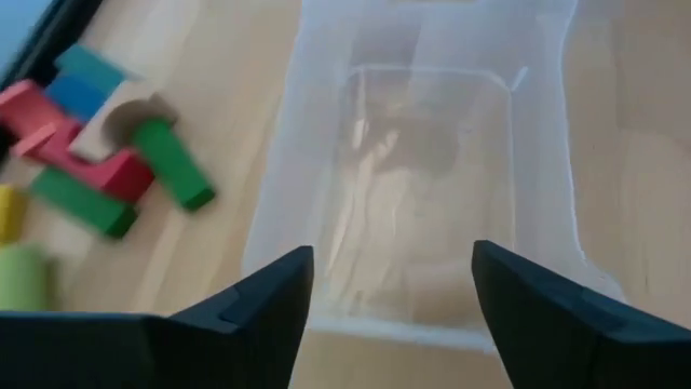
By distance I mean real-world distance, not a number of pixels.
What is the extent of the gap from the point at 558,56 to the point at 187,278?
29.9 cm

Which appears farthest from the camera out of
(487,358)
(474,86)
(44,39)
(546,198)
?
(44,39)

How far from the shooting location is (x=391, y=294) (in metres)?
0.204

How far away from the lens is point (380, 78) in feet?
0.851

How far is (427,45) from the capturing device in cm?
26.6

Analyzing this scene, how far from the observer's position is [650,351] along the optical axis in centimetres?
4.8

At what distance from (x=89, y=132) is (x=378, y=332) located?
225 mm

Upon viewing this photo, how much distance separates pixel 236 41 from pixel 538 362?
11.74 inches

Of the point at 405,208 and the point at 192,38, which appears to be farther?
the point at 192,38

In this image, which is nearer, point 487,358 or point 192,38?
point 487,358

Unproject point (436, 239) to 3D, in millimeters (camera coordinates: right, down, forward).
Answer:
(54, 25, 213)

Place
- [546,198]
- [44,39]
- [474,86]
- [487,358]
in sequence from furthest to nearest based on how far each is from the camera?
[44,39], [474,86], [546,198], [487,358]

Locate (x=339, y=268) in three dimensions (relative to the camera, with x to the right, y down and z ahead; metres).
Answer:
(-0.005, 0.043, 0.213)

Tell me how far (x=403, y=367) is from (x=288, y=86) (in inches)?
8.11

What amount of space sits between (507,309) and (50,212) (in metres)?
0.297

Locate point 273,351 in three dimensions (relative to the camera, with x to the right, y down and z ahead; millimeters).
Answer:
(-15, 31, 71)

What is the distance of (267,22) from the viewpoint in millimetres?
290

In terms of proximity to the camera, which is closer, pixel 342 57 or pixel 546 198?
pixel 546 198

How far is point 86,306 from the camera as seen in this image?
0.219 meters

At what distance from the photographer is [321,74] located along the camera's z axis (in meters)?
0.266

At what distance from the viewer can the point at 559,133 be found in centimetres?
23.1

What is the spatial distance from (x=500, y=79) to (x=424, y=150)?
80 millimetres

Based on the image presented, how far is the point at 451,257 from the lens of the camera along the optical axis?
0.208m
